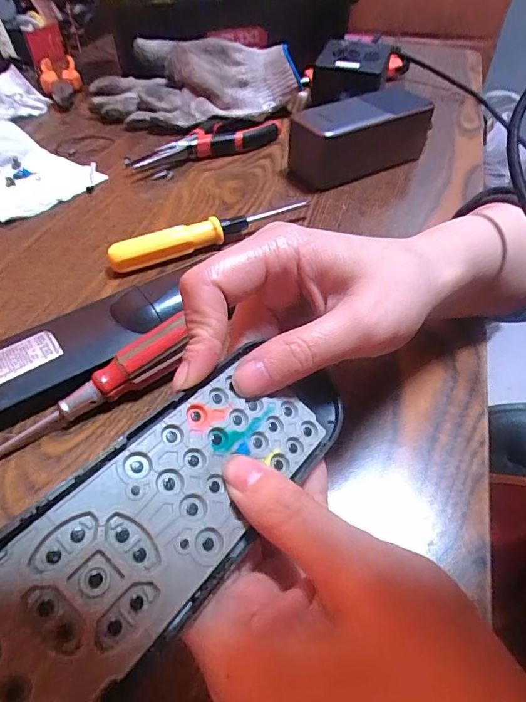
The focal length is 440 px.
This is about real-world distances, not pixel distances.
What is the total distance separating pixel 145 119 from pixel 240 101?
0.336ft

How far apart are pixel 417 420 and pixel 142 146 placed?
1.266 ft

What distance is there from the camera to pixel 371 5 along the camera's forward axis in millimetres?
878

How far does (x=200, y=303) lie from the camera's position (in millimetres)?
150

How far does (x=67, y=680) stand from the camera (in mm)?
99

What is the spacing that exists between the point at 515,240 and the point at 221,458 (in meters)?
0.20

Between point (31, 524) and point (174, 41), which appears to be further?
point (174, 41)

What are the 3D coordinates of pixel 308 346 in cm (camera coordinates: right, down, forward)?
(1.6, -0.2, 15.7)

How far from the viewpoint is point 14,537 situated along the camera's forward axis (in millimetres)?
110

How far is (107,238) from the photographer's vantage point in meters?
0.34

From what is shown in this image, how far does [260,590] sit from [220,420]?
52 mm

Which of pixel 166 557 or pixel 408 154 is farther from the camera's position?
pixel 408 154

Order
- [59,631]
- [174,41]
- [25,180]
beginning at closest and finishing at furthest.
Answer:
[59,631] → [25,180] → [174,41]

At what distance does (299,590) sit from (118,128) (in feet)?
1.60

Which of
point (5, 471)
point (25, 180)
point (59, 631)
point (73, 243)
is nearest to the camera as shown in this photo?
point (59, 631)

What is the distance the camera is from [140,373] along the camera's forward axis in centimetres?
23.2

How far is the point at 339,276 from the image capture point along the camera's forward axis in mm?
167

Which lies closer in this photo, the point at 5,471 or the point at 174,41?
the point at 5,471

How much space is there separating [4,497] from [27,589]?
11.5cm

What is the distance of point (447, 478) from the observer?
0.21 metres

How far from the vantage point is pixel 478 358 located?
0.26 m

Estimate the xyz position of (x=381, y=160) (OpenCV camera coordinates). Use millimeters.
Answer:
(109, -175, 406)

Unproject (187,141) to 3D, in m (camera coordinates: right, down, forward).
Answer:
(-0.072, -0.200, 0.421)
